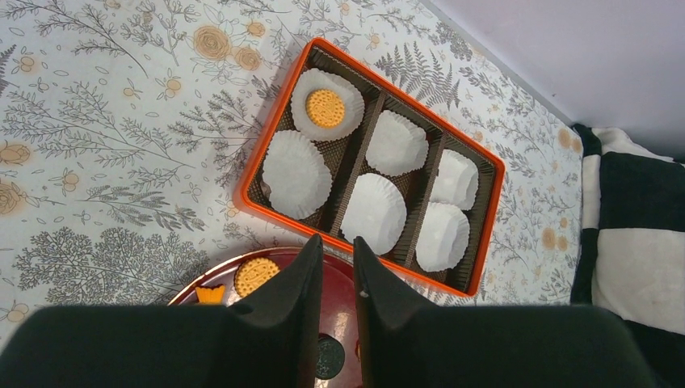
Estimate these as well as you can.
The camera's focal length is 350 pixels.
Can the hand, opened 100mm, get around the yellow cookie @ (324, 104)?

Yes

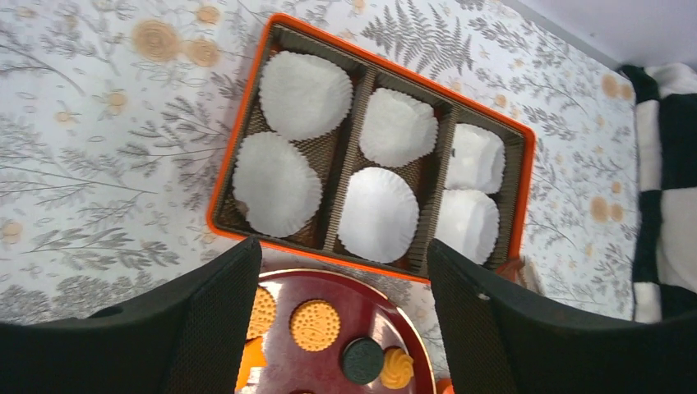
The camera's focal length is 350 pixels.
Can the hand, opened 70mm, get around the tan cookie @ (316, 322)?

Yes

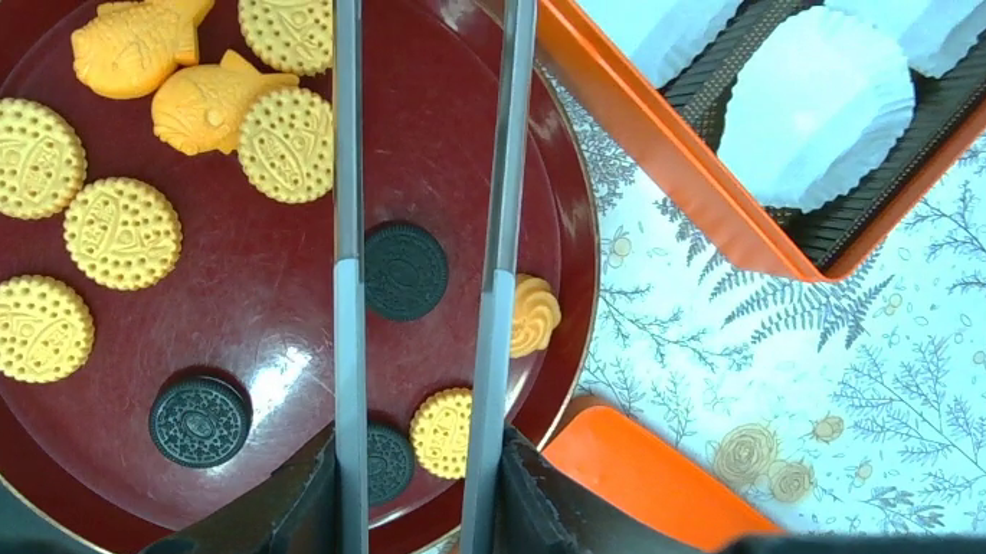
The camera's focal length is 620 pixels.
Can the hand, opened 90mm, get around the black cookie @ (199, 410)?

Yes

